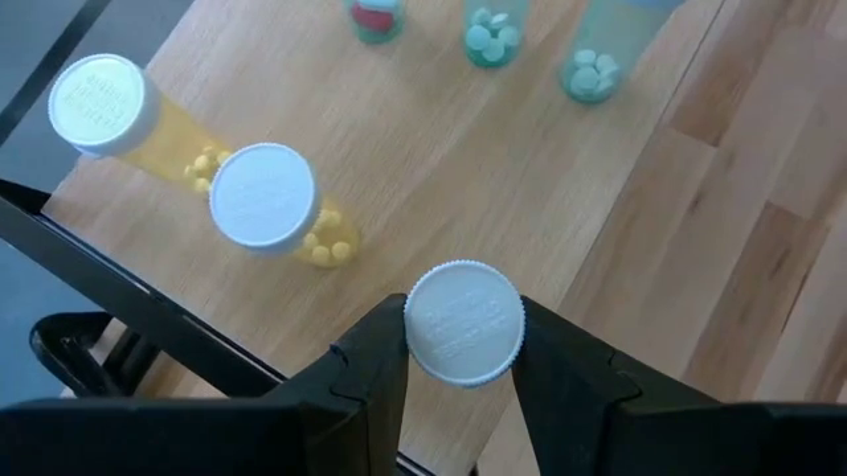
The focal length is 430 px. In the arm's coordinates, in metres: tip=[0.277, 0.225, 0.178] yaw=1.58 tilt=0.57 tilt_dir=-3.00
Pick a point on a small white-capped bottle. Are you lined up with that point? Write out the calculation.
Small white-capped bottle: pixel (462, 321)
Going straight down, the gripper lands at: (466, 316)
Error right in the image ~ 0.000 m
Error up in the image ~ -0.002 m
Image right, in the arm's axes = (cos(yaw), sin(yaw)) = (cos(1.58), sin(1.58)) = (-0.009, 1.000)
Image up, in the arm's axes = (-sin(yaw), cos(yaw)) = (-1.000, -0.009)
Move = error right * image right + error up * image up = 0.000 * (-0.009, 1.000) + (-0.002) * (-1.000, -0.009) = (0.002, 0.000) m
Target = tip + move = (0.277, 0.225) + (0.002, 0.000) = (0.279, 0.225) m
Length of the move = sqrt(0.002**2 + 0.000**2) = 0.002 m
Lined up (within 0.02 m)? 0.002 < 0.02, so yes
